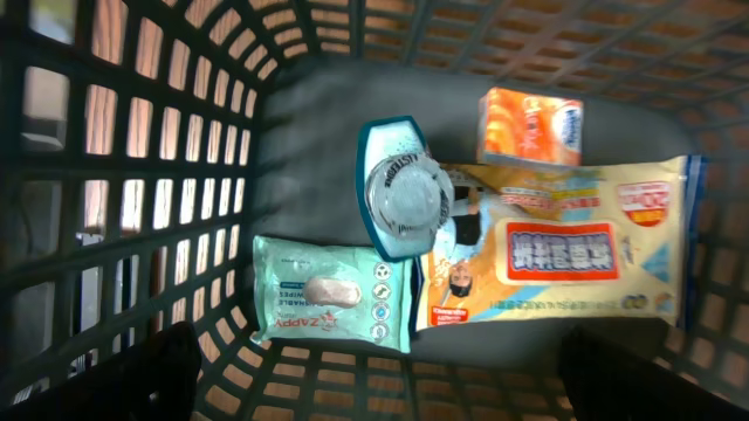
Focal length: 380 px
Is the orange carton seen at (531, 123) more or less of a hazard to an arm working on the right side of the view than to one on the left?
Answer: more
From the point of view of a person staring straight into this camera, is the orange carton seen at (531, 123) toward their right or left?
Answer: left
